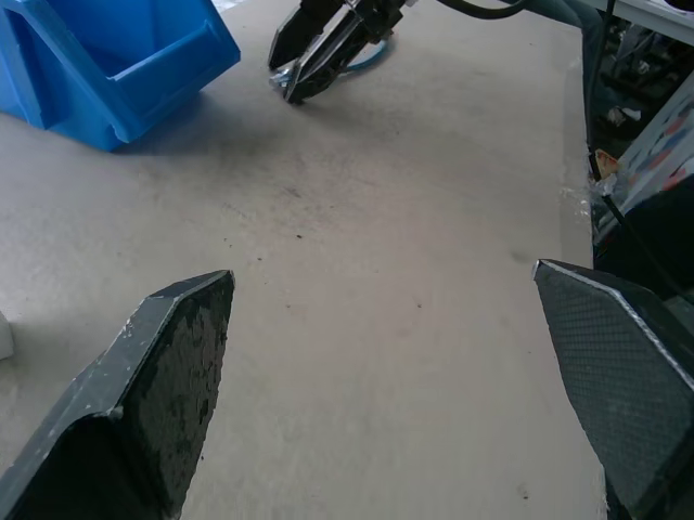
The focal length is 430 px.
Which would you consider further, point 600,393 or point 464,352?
point 464,352

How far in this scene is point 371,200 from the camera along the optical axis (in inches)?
9.81

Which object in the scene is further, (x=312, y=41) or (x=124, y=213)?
(x=312, y=41)

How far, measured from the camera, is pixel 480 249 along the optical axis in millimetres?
237

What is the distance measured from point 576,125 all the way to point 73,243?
39.1 centimetres

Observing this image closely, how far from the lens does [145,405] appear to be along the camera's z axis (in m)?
0.061

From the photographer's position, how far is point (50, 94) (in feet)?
0.704

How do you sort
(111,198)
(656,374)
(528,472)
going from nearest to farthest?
(656,374)
(528,472)
(111,198)

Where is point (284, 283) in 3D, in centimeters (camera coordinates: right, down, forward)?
(-2.9, 1.0, 19.6)

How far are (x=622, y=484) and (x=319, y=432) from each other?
10.2cm

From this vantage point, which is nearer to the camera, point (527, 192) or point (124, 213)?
point (124, 213)

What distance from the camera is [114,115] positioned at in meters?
0.204

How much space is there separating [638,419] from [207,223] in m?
0.192

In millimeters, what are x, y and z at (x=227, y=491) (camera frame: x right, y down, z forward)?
(-38, 72, 134)

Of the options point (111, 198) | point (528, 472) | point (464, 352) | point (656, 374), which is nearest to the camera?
point (656, 374)

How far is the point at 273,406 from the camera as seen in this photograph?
15.6cm

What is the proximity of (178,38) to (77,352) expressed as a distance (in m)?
0.211

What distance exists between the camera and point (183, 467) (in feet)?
0.237

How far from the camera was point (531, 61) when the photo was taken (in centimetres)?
46.9

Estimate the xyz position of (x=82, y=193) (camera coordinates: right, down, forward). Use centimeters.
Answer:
(-13.1, -3.4, 21.1)

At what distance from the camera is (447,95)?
1.199 feet

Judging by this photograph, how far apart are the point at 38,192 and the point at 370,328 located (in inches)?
6.73

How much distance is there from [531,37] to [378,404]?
1.775 ft
